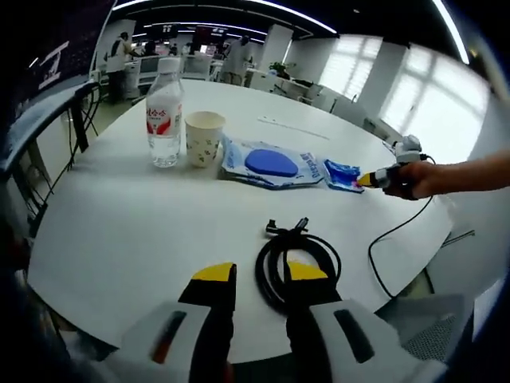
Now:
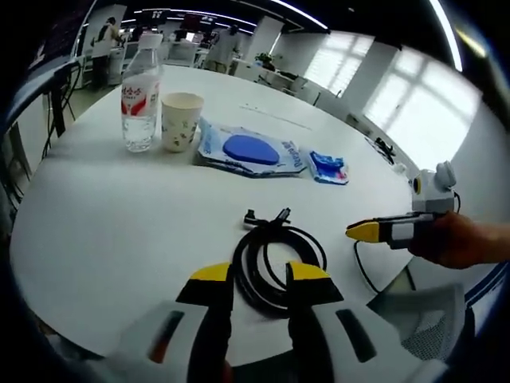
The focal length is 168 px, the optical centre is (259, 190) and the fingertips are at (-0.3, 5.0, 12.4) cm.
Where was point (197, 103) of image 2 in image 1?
[219, 122]
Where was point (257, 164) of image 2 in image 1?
[277, 177]
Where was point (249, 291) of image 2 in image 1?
[272, 296]
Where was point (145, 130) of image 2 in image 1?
[171, 147]
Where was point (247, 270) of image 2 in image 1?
[268, 275]
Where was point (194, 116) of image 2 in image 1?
[216, 134]
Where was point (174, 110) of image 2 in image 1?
[197, 130]
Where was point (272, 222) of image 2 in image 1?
[292, 230]
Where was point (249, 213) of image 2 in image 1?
[271, 223]
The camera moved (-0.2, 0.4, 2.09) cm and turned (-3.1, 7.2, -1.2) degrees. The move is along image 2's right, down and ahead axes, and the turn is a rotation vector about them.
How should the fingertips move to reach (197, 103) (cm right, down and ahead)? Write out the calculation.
Match in image 1: (219, 122)
Lens distortion: too large to triangulate
Depth by eye ≈ 22.4 cm
Right of the camera ≈ -9.8 cm
Down from the camera ≈ -13.5 cm
From the fingertips = (right, down, depth) − fingertips = (-9.8, -13.5, 22.4) − (-0.3, 5.0, 12.4) = (-9.5, -18.5, 10.0) cm
If I closed now, would that point be between the fingertips? no
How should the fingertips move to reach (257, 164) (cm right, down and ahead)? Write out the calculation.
Match in image 1: (277, 177)
Lens distortion: small
Without the rotation = (277, 177) rotated by (3.1, -7.2, 1.2) degrees = (256, 168)
Parallax in y = 168 − 164 = 4 px, too small to triangulate
Depth by eye ≈ 28.8 cm
Right of the camera = (x − centre x) × depth / focal length = (257 − 259) × 28.8 / 168 = -0.3 cm
Down from the camera = (y − centre y) × depth / focal length = (164 − 190) × 28.8 / 168 = -4.5 cm
From the fingertips = (right, down, depth) − fingertips = (-0.3, -4.5, 28.8) − (-0.3, 5.0, 12.4) = (0.0, -9.5, 16.4) cm
If I closed now, would that point be between the fingertips? no
